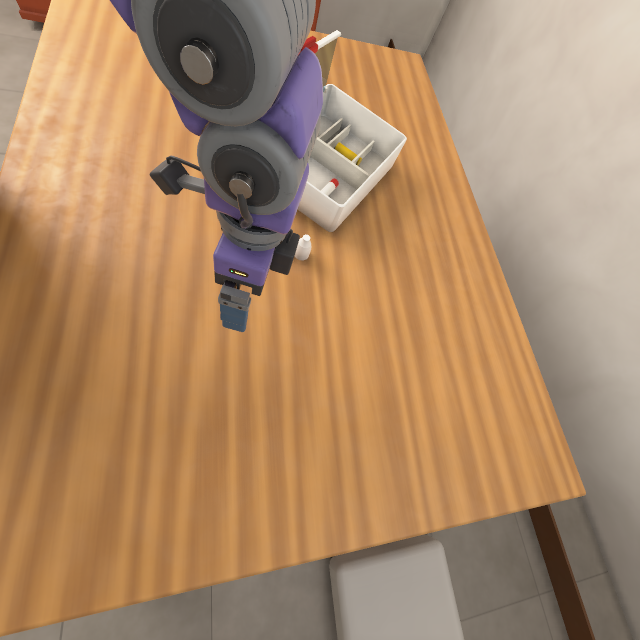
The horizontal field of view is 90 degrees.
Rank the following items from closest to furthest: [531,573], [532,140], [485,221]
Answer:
[531,573], [532,140], [485,221]

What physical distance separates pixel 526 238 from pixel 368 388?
5.226 ft

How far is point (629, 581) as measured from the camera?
4.326ft

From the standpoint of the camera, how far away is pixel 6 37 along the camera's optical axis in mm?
1711

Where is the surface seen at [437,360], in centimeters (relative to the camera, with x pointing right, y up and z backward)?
(26.5, -9.1, -71.7)

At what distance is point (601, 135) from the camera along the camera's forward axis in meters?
1.36

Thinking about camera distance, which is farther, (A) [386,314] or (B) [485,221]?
(B) [485,221]

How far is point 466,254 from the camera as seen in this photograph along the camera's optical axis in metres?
0.86

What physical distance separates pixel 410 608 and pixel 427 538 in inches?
8.71

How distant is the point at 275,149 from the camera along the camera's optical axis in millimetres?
190

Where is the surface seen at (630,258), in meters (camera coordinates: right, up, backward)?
(1.252, 0.248, -1.280)

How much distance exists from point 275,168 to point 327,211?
55.0 cm

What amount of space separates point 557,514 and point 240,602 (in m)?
1.39

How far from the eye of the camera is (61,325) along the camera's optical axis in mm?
561

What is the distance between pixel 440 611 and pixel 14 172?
5.583 ft

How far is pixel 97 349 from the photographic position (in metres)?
0.56

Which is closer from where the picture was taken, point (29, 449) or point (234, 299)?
point (234, 299)

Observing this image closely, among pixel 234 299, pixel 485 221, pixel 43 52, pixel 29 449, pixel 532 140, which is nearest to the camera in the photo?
pixel 234 299

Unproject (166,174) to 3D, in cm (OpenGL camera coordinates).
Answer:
(-13.6, 12.9, -28.2)

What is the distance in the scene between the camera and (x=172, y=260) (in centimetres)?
65.6

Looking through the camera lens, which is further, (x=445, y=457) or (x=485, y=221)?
(x=485, y=221)

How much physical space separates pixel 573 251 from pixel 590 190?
26.7 cm

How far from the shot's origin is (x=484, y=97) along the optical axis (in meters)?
1.97
